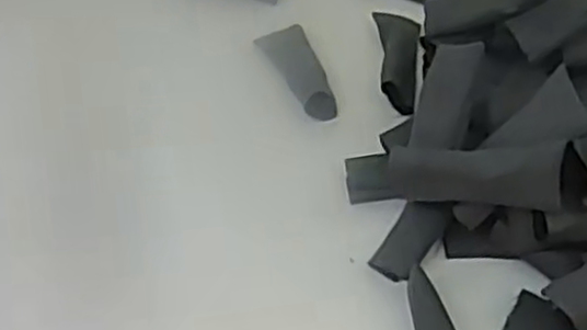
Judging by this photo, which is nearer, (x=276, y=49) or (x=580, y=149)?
(x=580, y=149)

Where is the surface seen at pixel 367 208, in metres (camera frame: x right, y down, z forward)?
(0.055, 0.032, 0.588)

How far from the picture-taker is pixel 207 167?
2.084ft

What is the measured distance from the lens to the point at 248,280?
0.562m

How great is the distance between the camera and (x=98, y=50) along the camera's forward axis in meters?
0.717

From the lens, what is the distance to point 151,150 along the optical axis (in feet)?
2.126

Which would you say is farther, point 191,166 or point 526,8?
point 191,166

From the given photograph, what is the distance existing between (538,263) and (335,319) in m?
0.139

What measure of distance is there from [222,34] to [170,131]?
112 millimetres

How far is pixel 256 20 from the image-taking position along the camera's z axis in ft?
2.364

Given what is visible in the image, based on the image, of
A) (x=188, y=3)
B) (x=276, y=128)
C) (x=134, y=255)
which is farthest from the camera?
(x=188, y=3)

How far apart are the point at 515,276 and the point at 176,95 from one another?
319 mm

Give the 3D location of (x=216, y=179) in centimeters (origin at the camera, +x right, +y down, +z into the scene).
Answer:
(-6.1, 1.1, 62.7)

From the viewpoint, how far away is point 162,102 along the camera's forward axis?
678 mm

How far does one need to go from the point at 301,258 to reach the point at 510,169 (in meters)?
0.167

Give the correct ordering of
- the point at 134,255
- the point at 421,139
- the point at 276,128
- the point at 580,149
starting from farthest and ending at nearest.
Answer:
the point at 276,128 → the point at 134,255 → the point at 421,139 → the point at 580,149

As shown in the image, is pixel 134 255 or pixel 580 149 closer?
pixel 580 149

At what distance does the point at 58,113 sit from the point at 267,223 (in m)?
0.209

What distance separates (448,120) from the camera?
0.522 m

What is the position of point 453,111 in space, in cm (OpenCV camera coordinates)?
(10.4, -3.5, 52.1)

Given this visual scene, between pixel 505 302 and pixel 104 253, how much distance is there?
0.949 ft

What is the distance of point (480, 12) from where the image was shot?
565 millimetres

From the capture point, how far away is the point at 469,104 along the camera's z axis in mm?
521
